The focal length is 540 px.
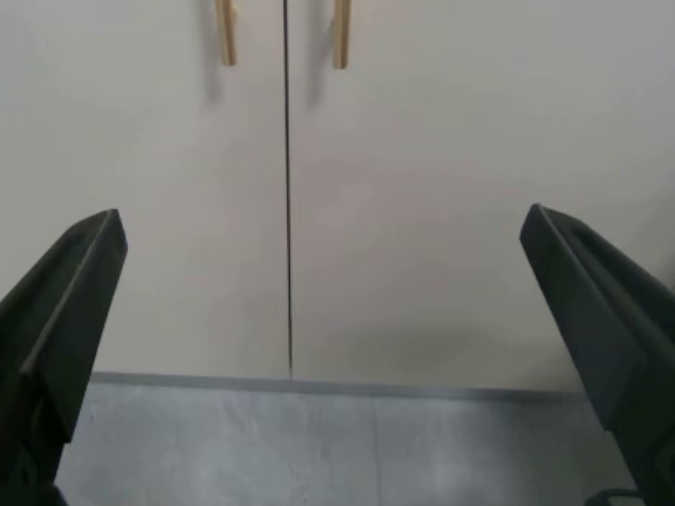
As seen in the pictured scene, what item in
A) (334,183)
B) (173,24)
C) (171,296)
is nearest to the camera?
(173,24)

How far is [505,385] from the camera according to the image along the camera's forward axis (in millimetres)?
680

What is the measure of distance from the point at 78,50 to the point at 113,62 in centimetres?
2.6

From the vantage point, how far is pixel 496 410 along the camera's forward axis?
2.560ft

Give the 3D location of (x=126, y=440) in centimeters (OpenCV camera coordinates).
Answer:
(-28.5, 25.3, 70.7)

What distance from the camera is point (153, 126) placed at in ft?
1.380

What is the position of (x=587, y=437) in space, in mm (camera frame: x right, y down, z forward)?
(335, 248, 765)

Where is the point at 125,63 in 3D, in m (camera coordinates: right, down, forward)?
(-0.157, -0.139, 0.384)

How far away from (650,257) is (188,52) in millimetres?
450

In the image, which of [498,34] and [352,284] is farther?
[352,284]

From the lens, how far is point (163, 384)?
763mm

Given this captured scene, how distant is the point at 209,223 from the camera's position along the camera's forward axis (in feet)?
1.610

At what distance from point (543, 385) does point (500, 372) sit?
64mm

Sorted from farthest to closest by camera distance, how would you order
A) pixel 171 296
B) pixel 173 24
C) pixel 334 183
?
pixel 171 296 > pixel 334 183 > pixel 173 24

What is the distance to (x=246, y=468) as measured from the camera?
0.697 meters

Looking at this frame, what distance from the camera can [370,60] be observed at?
386 mm

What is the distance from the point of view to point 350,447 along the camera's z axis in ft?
2.382

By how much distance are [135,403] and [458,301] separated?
0.474 meters

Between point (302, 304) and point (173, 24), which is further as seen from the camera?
point (302, 304)

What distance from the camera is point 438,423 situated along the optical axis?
2.485 feet

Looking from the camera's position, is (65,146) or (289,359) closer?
(65,146)

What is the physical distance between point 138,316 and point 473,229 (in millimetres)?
364

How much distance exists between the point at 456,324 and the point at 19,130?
461 mm
